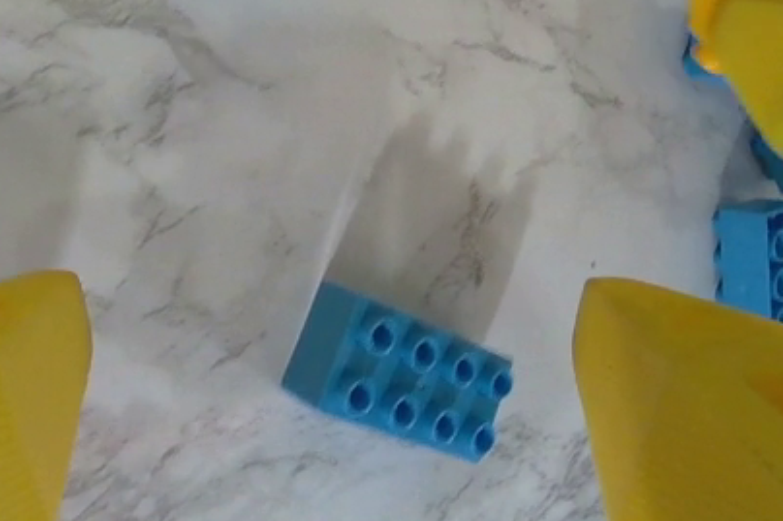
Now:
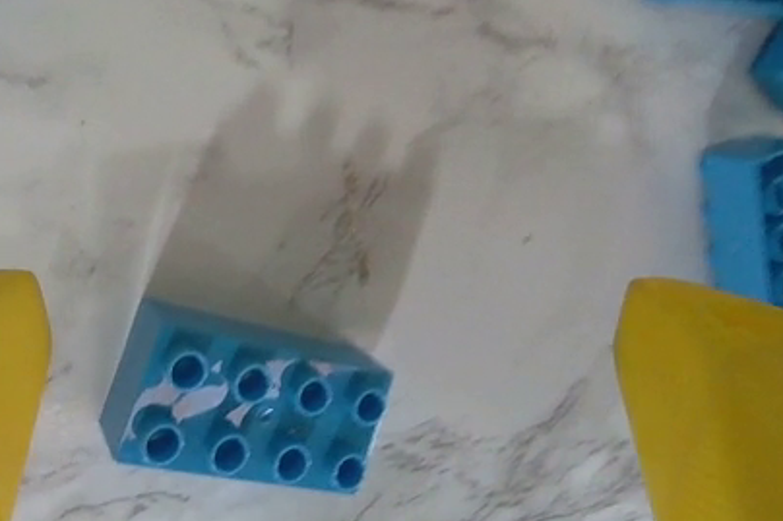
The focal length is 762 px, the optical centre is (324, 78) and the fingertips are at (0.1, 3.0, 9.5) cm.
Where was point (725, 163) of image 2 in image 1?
[737, 216]
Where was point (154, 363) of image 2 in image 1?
[355, 328]
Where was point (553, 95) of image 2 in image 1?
[617, 147]
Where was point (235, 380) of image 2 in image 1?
[413, 349]
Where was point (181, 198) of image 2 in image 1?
[356, 198]
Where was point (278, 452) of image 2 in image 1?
[436, 416]
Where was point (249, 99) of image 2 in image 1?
[411, 122]
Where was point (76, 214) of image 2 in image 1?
[282, 202]
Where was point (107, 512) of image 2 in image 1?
[277, 468]
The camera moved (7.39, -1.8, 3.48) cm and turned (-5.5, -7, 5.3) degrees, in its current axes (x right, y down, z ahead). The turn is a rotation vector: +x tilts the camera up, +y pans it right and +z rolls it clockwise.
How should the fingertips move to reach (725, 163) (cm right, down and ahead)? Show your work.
Same point in image 1: (737, 216)
Lens distortion: small
Without the rotation = (737, 216) rotated by (5.5, 7, -5.3) degrees = (870, 104)
Shift in x = 870 - 725 = 145 px
Pixels from centre = 870 - 324 = 546 px
Depth = (focal length * move right - pixels from centre * move ahead) / shift = (762 * 7.39 - 546 * 3.48) / 145 = (5631.18 - 1900.08) / 145 = 3731.1 / 145 = 25.7 cm
Right of the camera ~ 13.7 cm
Down from the camera ~ 2.9 cm
From the fingertips = (right, down, depth) - fingertips = (13.7, 2.9, 25.7) - (0.1, 3.0, 9.5) = (13.6, -0.1, 16.2) cm
Between the fingers? no
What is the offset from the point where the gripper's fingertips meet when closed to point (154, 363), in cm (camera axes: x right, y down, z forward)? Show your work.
Same point in image 1: (355, 328)
Lens distortion: small
Without the rotation = (355, 328) rotated by (5.5, 7, -5.3) degrees = (467, 244)
Shift in x = 467 - 154 = 313 px
Pixels from centre = 467 - 324 = 143 px
Depth = (focal length * move right - pixels from centre * move ahead) / shift = (762 * 7.39 - 143 * 3.48) / 313 = (5631.18 - 497.64) / 313 = 5133.54 / 313 = 16.4 cm
Right of the camera = (x - centre x) * depth / focal length = (154 - 324) * 16.4 / 762 = -3.7 cm
Down from the camera = (y - centre y) * depth / focal length = (363 - 78) * 16.4 / 762 = 6.1 cm
From the fingertips = (right, down, depth) - fingertips = (-3.7, 6.1, 16.4) - (0.1, 3.0, 9.5) = (-3.8, 3.1, 6.9) cm
Between the fingers? no
